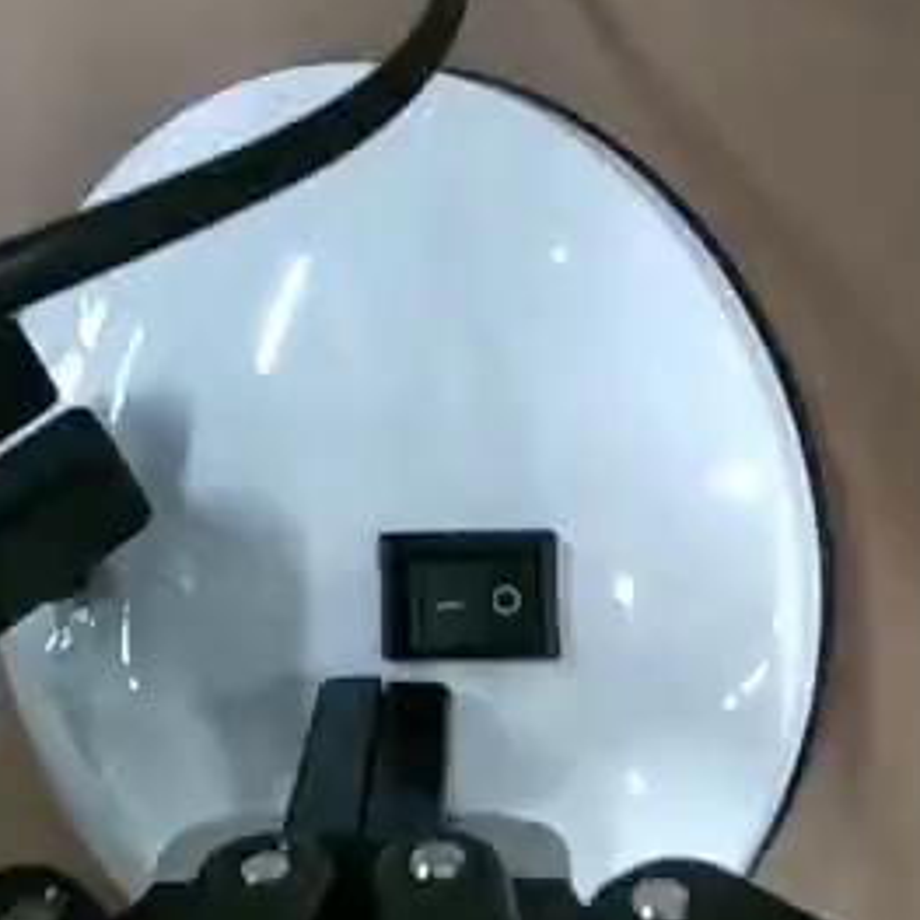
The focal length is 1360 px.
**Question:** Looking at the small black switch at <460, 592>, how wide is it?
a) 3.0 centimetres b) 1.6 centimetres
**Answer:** b) 1.6 centimetres

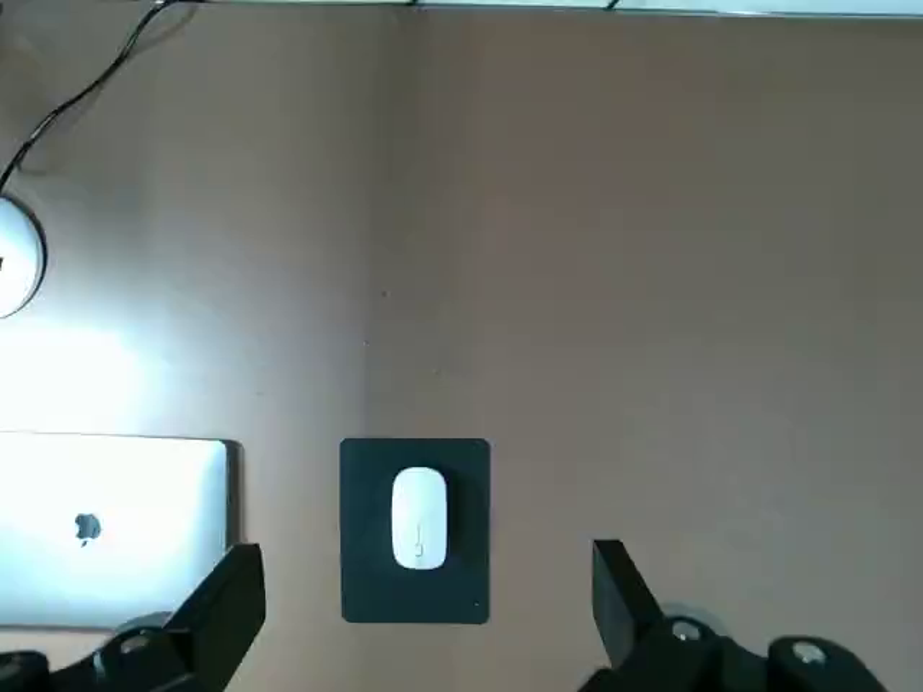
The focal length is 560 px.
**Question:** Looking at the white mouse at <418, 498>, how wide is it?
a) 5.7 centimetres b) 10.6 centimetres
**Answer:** a) 5.7 centimetres

